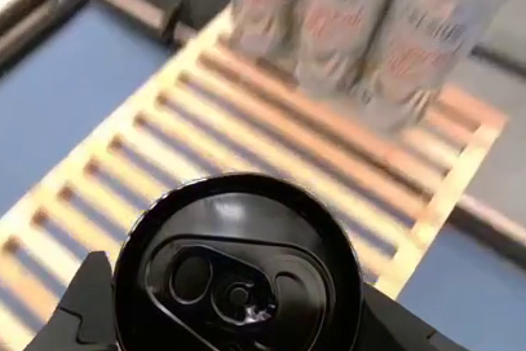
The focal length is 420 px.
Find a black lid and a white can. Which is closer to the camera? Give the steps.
Black lid: pixel (237, 281), depth ≈ 9.8 cm
White can: pixel (436, 23), depth ≈ 23.3 cm
Compare the depths: 9.8 < 23.3
Answer: black lid
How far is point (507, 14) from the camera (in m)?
1.76
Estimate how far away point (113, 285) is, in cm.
9.6
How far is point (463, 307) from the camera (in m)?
0.44
